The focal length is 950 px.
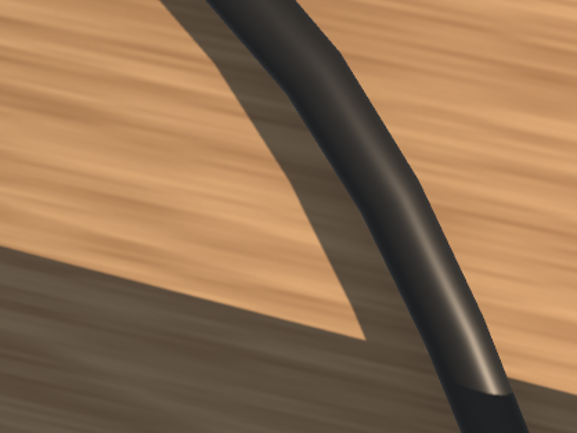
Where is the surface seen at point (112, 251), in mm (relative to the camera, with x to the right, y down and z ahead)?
(-19, 4, 103)

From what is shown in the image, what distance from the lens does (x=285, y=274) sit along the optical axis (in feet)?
0.340

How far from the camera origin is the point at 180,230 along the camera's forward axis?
0.103m

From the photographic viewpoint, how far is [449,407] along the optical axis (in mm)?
107

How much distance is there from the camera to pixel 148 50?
0.098m

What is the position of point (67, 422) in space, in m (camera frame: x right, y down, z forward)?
(-0.026, 0.024, 0.108)

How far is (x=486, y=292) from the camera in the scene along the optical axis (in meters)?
0.104

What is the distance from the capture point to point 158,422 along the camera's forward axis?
4.25 inches

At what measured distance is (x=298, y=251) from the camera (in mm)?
103

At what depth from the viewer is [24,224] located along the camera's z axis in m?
0.102

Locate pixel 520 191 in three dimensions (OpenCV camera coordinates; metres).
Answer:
(0.024, -0.003, 0.101)

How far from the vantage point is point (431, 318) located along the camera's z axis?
0.322ft
